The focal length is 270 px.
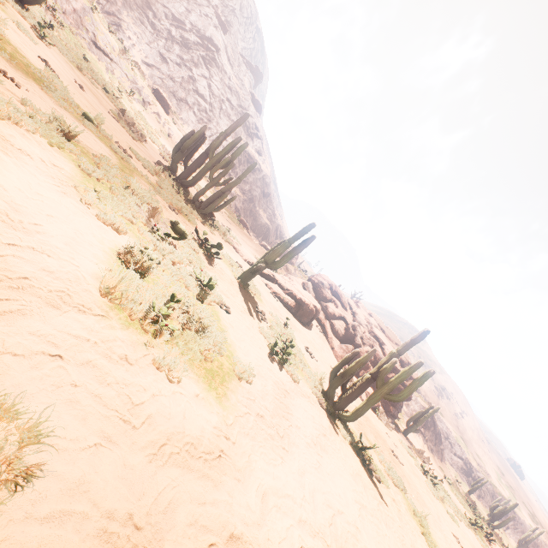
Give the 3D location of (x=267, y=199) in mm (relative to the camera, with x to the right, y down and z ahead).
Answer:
(-1240, -14467, 52906)

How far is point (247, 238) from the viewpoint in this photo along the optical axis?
84.2ft

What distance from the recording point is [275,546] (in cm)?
271

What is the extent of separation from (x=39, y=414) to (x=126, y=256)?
306 cm

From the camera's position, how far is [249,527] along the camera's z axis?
266cm

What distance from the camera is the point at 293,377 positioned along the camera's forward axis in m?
7.38

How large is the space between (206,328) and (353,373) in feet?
18.5

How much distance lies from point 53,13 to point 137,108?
672 centimetres

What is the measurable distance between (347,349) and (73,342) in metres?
18.3

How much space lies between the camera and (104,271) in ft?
12.0

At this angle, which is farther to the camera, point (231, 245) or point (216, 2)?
point (216, 2)

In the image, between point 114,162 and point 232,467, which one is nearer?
point 232,467

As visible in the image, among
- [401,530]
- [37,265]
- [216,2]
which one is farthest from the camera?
[216,2]

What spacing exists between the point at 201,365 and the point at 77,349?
5.99 ft

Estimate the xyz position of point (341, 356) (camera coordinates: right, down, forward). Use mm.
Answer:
(4527, 5565, 18453)

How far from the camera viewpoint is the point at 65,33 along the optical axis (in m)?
16.5

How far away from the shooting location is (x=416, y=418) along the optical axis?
71.3ft

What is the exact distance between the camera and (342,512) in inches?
173

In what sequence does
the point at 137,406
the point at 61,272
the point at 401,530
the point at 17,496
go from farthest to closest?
the point at 401,530
the point at 61,272
the point at 137,406
the point at 17,496

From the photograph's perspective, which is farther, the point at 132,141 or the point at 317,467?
the point at 132,141

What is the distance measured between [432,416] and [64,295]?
3982cm

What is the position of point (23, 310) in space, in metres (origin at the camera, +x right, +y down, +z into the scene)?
(-2.09, 0.30, 2.29)

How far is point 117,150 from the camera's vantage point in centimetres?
840
